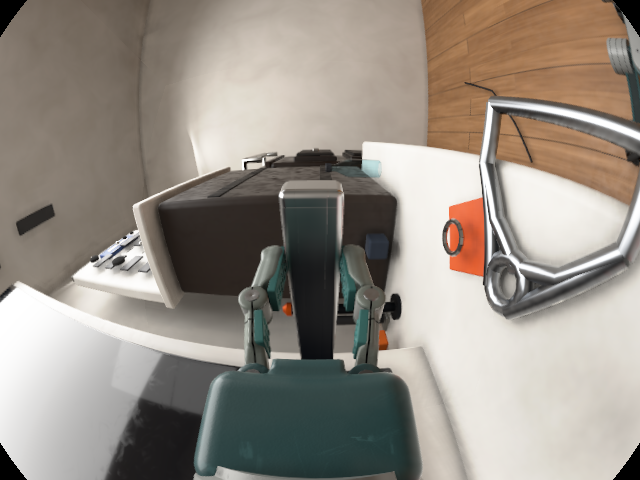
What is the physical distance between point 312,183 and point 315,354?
14.4 cm

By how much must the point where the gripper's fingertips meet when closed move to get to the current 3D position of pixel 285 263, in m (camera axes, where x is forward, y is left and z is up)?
(0.000, 0.015, 0.003)

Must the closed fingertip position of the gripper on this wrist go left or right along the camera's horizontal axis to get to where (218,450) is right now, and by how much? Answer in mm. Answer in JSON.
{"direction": "left", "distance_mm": 20}

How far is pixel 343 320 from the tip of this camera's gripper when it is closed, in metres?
0.535

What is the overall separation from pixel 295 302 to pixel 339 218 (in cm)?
6.4

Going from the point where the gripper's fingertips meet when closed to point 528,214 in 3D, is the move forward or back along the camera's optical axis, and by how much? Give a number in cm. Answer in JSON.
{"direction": "forward", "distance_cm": 3.2}

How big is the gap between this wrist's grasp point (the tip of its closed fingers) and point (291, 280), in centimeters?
1.7

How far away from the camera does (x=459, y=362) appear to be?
0.819ft

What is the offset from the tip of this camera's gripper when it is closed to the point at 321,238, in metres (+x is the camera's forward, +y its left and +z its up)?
(-0.008, -0.004, 0.016)

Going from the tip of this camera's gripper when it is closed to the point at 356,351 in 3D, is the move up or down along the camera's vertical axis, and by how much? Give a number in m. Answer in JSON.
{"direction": "down", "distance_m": 0.027}

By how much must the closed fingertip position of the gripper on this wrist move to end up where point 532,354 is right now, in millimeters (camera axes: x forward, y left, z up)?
(7, -201, -91)

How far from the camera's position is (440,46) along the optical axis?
4.053ft

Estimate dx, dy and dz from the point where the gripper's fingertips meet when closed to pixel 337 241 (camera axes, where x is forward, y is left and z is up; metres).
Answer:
(-0.006, -0.012, 0.015)

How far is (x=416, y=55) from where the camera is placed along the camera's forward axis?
150.9 centimetres

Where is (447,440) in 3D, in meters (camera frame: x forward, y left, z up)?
(0.202, -0.184, -0.290)

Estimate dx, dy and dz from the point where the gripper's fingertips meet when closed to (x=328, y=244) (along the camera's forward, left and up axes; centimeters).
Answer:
(-0.6, -0.8, 1.3)

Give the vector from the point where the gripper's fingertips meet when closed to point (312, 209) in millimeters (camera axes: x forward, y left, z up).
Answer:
(-17, 0, 29)

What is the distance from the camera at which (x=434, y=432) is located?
0.220 m

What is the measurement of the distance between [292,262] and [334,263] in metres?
0.022

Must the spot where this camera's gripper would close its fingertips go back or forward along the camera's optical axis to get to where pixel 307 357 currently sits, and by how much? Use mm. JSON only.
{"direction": "forward", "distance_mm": 62}
